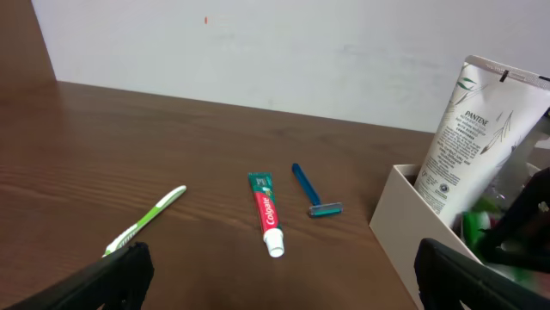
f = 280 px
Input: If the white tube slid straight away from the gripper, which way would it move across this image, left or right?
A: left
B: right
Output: B
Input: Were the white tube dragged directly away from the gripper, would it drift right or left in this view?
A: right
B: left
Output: A
